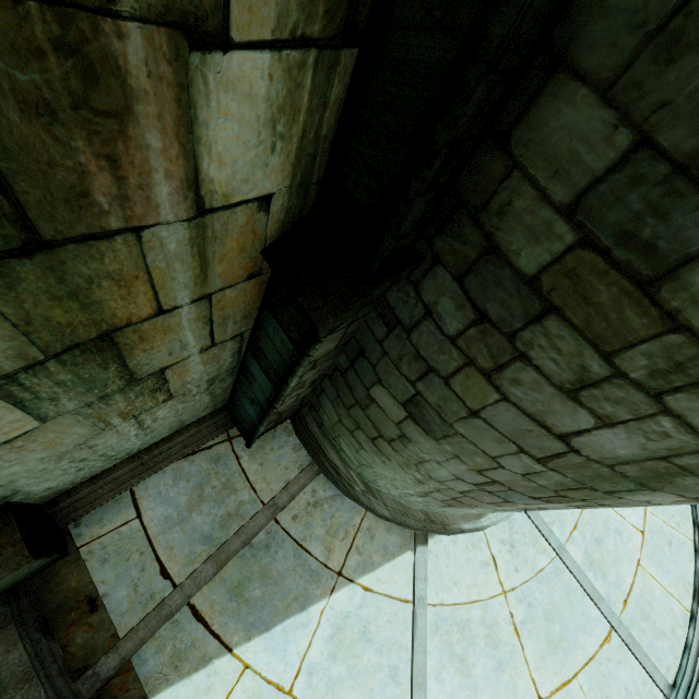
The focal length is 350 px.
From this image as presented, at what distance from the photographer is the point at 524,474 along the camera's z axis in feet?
10.4

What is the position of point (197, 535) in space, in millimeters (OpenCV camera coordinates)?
(-2151, 2629, 4934)

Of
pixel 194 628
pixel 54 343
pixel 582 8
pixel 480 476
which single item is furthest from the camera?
pixel 194 628

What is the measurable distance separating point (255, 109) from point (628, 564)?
950 centimetres

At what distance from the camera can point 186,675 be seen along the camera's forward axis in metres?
4.30

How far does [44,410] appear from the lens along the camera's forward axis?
2.74m

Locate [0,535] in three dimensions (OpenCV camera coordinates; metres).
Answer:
(-3.58, 1.91, 3.59)

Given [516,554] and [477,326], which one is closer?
[477,326]

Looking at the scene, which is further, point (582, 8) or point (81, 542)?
point (81, 542)

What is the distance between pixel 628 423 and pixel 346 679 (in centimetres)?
514

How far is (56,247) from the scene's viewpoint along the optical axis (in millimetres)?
1685

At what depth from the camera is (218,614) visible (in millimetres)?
4641

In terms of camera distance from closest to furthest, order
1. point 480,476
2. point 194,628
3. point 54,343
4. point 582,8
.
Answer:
point 582,8
point 54,343
point 480,476
point 194,628

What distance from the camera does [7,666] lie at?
12.4ft

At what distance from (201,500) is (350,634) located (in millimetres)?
2855

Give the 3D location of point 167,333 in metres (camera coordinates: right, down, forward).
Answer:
(-1.51, -0.13, 2.89)

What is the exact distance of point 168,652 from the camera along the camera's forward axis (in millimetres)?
4340

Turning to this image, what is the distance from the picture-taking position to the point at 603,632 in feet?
20.0

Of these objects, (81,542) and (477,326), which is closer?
(477,326)

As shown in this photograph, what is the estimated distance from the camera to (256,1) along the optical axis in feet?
4.41

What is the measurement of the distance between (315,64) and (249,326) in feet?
8.14

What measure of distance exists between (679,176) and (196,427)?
567 centimetres

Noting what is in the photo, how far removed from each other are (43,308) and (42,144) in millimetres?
986
